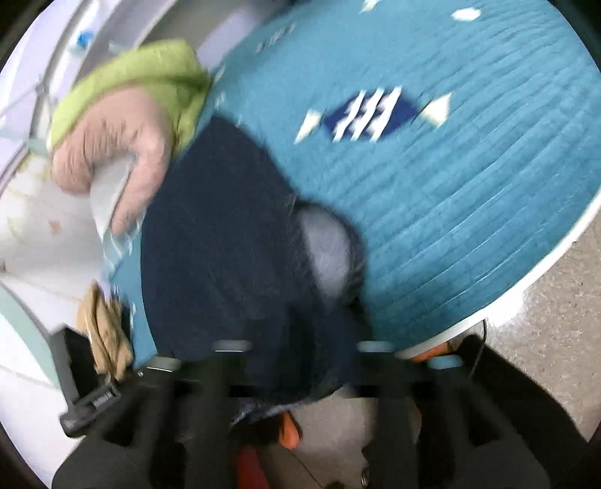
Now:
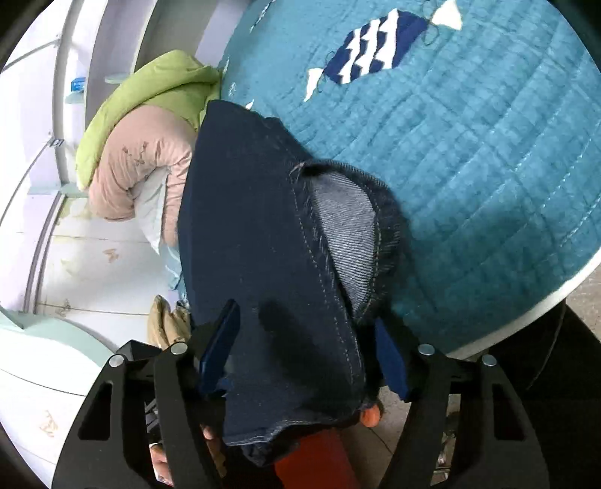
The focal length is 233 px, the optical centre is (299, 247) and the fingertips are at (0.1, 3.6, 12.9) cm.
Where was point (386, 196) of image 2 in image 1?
[353, 233]
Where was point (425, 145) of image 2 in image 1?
[390, 202]
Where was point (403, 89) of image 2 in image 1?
[385, 156]
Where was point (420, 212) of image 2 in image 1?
[377, 249]
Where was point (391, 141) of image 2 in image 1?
[366, 193]
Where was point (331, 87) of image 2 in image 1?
[324, 136]
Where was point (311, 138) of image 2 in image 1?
[297, 172]
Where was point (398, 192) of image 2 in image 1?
[363, 232]
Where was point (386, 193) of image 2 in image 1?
[354, 231]
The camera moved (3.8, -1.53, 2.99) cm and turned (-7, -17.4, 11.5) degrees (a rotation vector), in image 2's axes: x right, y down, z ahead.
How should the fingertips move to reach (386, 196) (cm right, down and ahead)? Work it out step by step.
Match in image 1: (353, 233)
Lens distortion: too large to triangulate
Depth by eye: about 12.5 cm
Right of the camera: about 5.0 cm
Down from the camera: about -2.9 cm
Offset = (right, down, depth) - fingertips = (5.0, -2.9, 12.5) - (0.1, 3.6, 12.9) = (4.9, -6.5, -0.4) cm
Between the fingers? no
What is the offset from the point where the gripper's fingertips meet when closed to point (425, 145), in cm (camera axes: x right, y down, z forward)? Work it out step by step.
Match in image 1: (390, 202)
Lens distortion: too large to triangulate
Depth by eye: about 10.9 cm
Right of the camera: about 7.2 cm
Down from the camera: about -5.8 cm
Offset = (right, down, depth) - fingertips = (7.2, -5.8, 10.9) - (0.1, 3.6, 12.9) = (7.1, -9.4, -2.0) cm
Between the fingers? no
